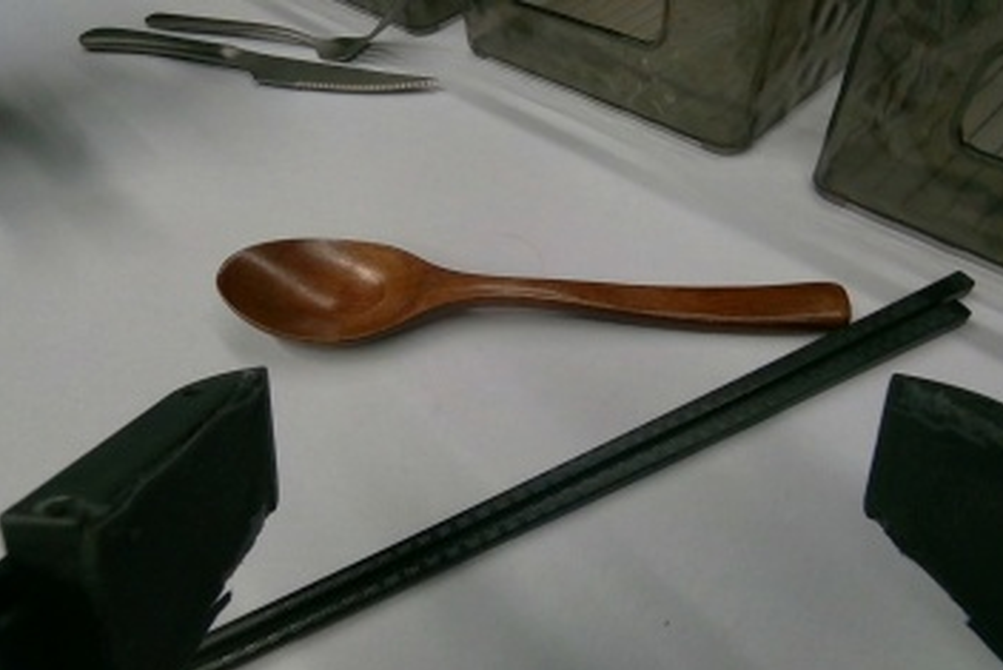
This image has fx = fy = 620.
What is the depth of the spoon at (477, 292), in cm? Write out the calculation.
Real size ~ 18.0 cm
Edge pixels: (220, 292), (844, 292)
Size in the image = 844 - 220 = 624 px
Distance from the camera = focal length * real size / size in the image = 620 * 18.0 / 624 = 17.9 cm
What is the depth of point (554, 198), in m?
0.219
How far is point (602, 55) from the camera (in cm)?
23.7
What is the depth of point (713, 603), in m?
0.128
